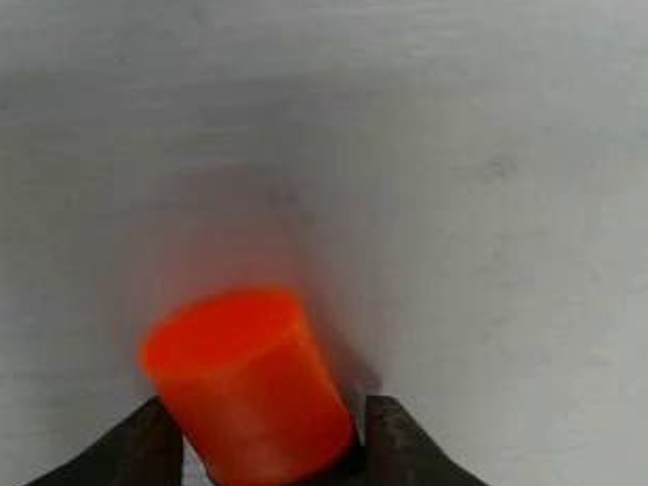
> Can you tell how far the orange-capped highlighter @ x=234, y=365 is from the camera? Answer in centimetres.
Approx. 11.9 cm
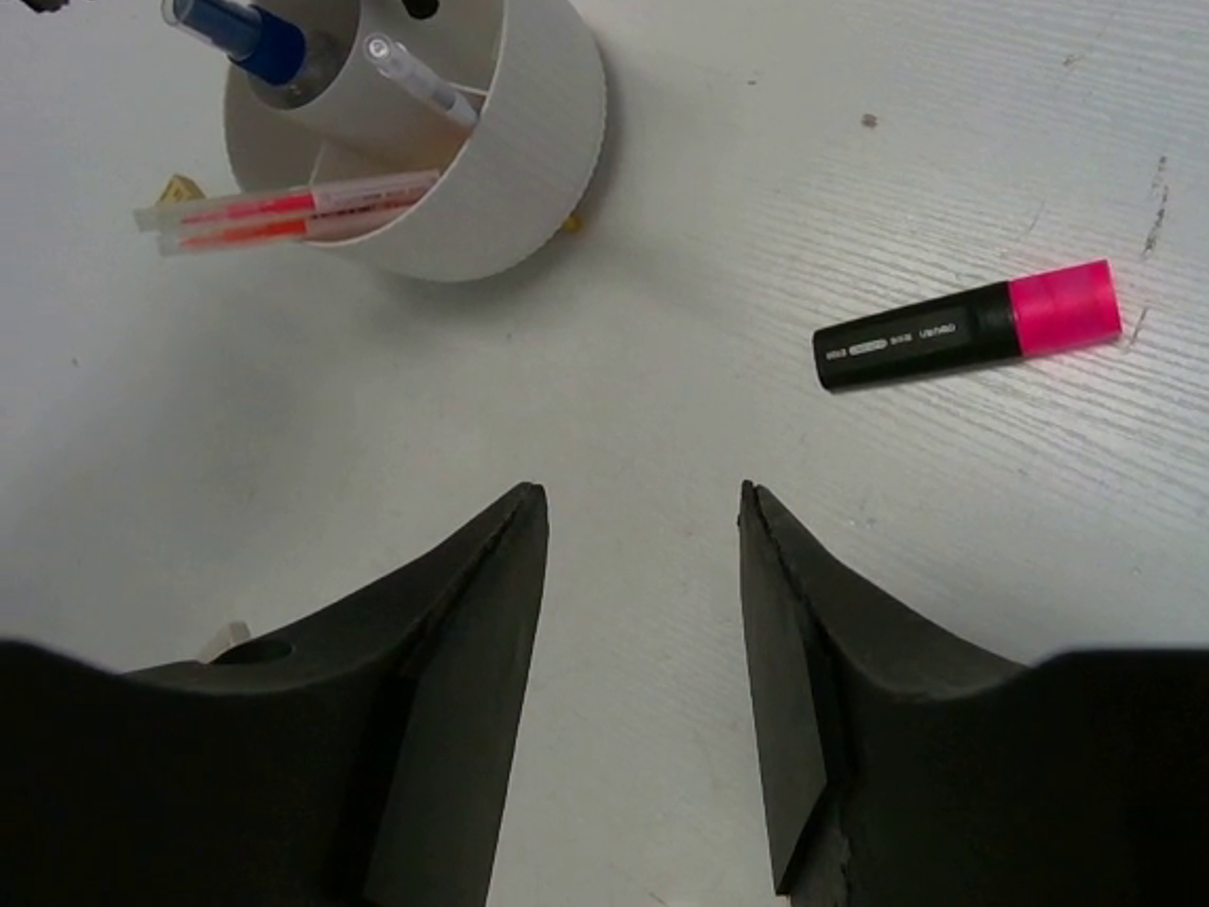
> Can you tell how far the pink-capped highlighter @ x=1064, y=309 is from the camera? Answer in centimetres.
Approx. 27.7 cm
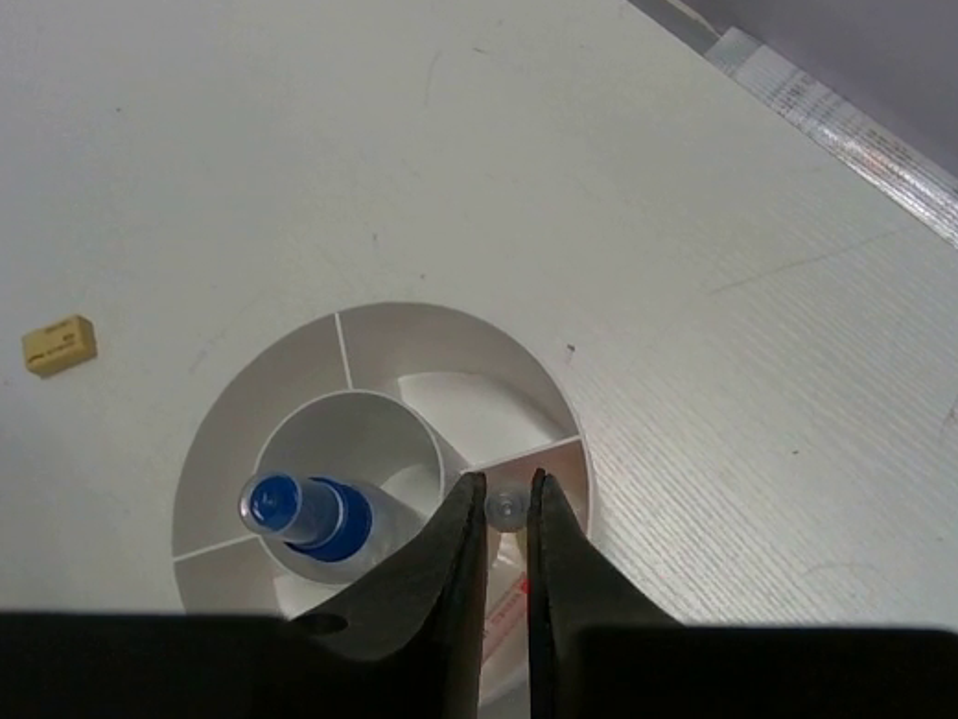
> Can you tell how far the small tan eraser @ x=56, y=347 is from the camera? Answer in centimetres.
Approx. 37.7 cm
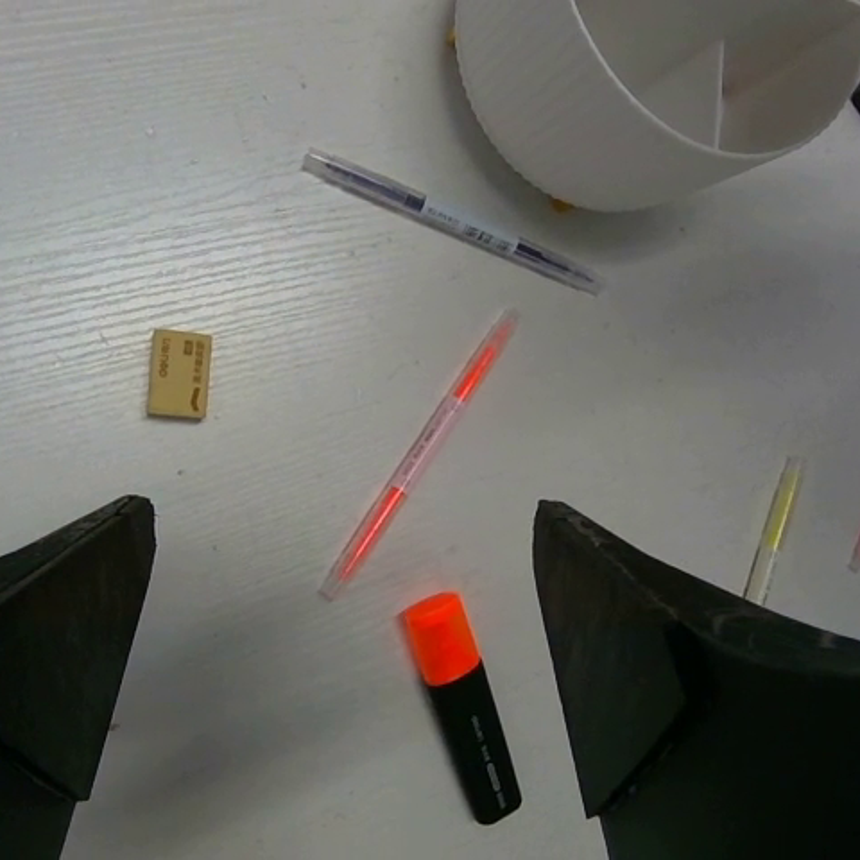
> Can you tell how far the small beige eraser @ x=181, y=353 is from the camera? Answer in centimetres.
Approx. 26.7 cm
